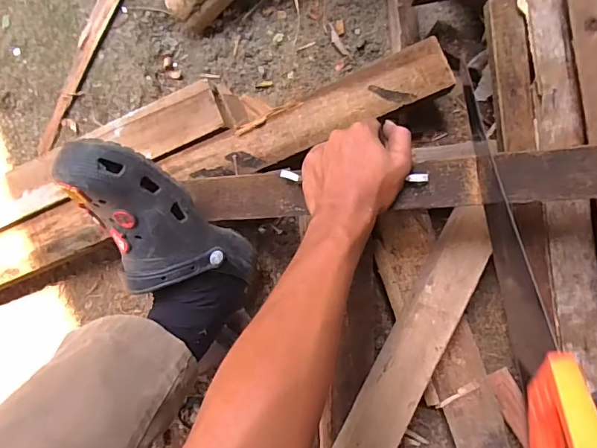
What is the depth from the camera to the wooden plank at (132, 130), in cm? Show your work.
Edges: (11, 196), (215, 101)
True size parallel to the image plane ~ 27.6 cm
Apparent size = sqrt((215 - 11)**2 + (196 - 101)**2) = 225 px
Focal length ~ 450 px
Depth = focal length * true size / apparent size = 450 * 27.6 / 225 = 55.2 cm
